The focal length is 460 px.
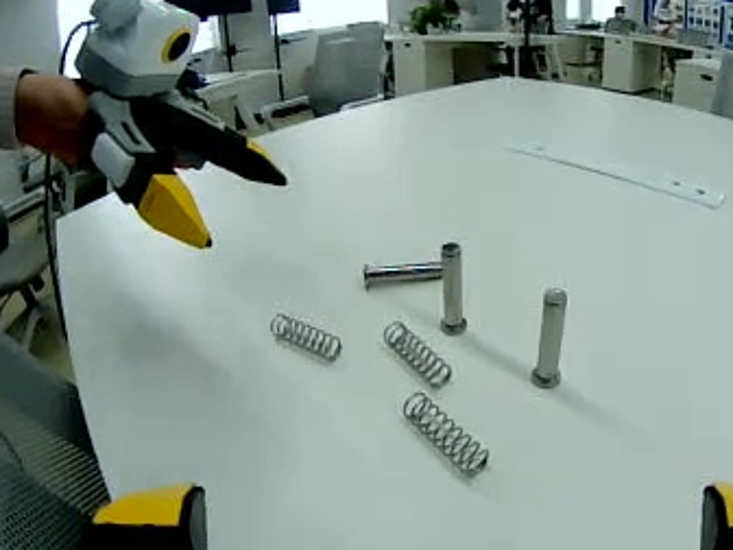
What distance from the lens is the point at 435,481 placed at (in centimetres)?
19.9

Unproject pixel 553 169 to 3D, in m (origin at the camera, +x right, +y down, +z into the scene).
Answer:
(0.229, -0.134, 0.526)

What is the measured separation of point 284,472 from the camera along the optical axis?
0.706 feet

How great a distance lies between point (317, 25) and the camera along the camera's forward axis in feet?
15.310

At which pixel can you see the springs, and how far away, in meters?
(443, 433), 0.214 meters

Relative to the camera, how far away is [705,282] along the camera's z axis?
0.289m

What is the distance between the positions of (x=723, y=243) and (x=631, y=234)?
9.6 centimetres

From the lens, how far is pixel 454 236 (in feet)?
1.316

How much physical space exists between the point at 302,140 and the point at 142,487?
64.5cm

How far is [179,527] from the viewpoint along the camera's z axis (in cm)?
7.9

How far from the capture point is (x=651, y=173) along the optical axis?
488 millimetres

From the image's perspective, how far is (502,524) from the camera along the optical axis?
173 mm

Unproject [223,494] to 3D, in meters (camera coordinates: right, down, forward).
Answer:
(-0.077, 0.109, 0.206)

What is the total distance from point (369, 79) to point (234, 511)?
2.481m

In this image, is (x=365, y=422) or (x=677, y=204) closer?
(x=365, y=422)

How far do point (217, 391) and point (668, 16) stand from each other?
8117mm

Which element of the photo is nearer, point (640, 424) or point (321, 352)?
point (640, 424)

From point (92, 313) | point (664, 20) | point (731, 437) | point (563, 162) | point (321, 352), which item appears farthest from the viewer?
point (664, 20)
